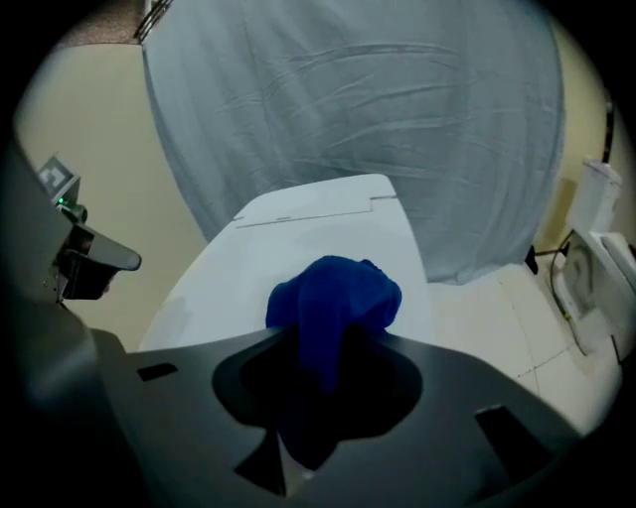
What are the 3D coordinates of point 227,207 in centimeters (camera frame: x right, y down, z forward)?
(-45.4, -21.0, 65.9)

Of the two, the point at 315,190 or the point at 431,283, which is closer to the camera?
the point at 315,190

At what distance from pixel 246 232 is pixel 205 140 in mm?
581

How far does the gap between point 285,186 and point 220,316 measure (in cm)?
48.2

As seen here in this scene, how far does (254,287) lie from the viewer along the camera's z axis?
17.6 cm

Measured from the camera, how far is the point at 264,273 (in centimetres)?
19.0

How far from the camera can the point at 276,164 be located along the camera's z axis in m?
0.47

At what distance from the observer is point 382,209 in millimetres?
226

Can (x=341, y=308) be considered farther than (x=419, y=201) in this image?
No

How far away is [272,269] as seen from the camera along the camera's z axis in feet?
0.63

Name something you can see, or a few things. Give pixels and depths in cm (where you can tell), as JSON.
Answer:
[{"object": "lid", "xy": [298, 244], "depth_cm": 21.6}, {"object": "cloth", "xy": [335, 295]}]

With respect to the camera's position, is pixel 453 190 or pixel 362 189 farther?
pixel 453 190

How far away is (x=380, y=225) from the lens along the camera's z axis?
200 mm

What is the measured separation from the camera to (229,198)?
622 millimetres

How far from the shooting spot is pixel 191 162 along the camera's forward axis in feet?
1.78

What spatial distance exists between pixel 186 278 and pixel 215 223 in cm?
65.9

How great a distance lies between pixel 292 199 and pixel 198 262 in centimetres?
24.9

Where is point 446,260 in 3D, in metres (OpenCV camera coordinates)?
(0.526, 0.042, 0.510)
